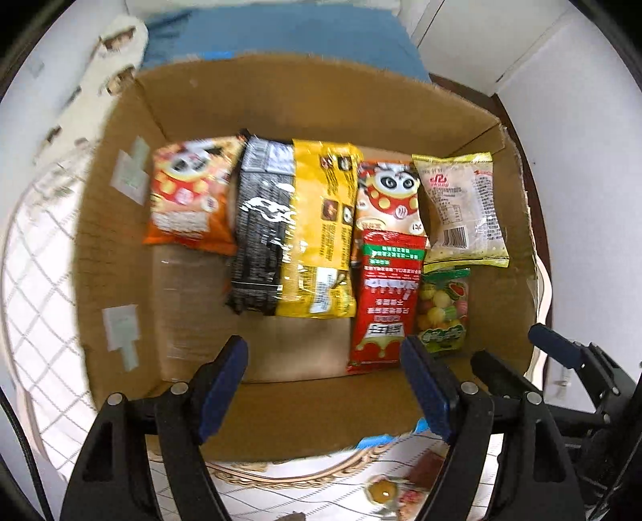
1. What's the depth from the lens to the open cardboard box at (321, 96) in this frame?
approximately 15.7 centimeters
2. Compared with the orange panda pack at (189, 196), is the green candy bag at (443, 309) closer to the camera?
no
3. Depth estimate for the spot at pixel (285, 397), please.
approximately 17.2 centimeters
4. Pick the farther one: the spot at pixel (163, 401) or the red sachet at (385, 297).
the red sachet at (385, 297)
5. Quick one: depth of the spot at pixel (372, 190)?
approximately 20.7 centimeters
